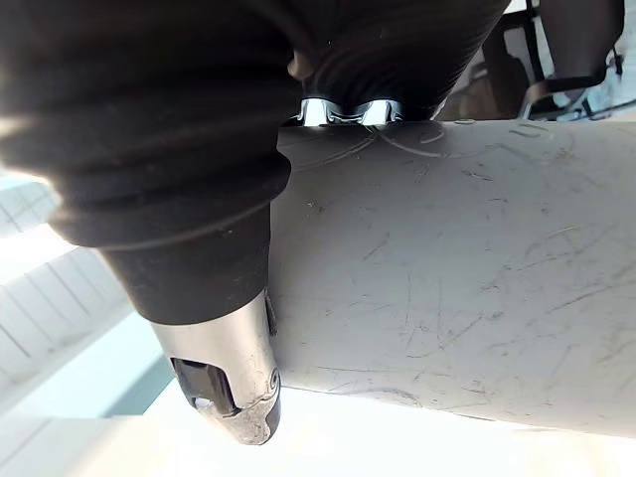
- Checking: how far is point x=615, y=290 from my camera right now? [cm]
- It's roughly 6.6cm from the lens.
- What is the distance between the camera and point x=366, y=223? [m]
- Around 0.077m.
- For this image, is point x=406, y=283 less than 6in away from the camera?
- Yes
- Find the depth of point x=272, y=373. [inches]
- 3.2in, roughly.
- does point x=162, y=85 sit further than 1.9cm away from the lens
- Yes
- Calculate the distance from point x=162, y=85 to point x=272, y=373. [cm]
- Roughly 6.9cm.
